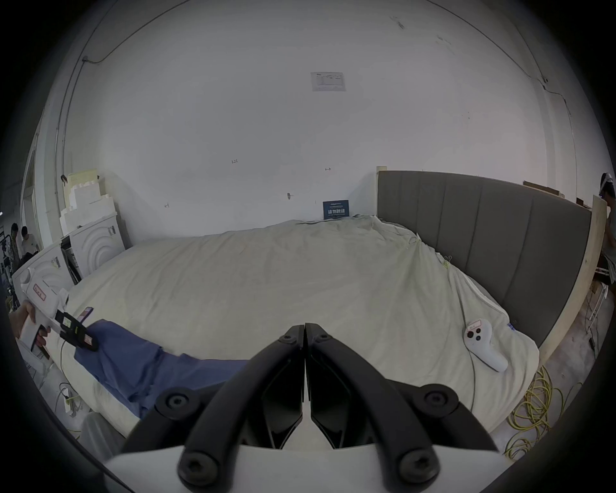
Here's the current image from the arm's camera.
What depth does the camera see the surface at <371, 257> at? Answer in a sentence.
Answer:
From the viewpoint of this photo, the surface at <371, 257> is 0.601 meters away.
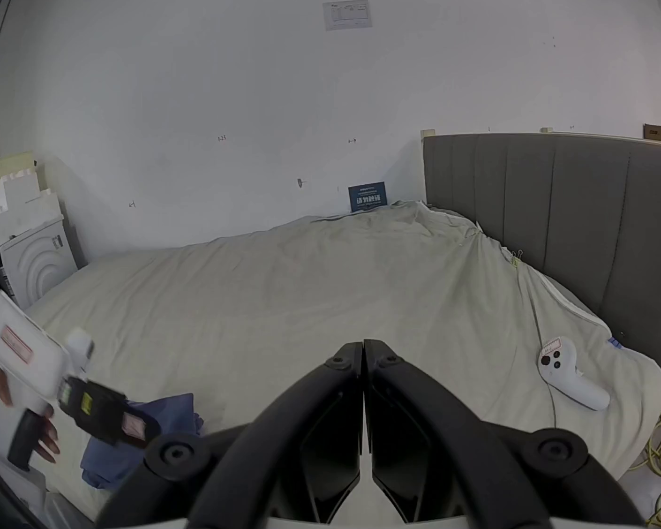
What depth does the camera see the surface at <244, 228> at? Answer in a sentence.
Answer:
From the viewpoint of this photo, the surface at <244, 228> is 1.296 meters away.
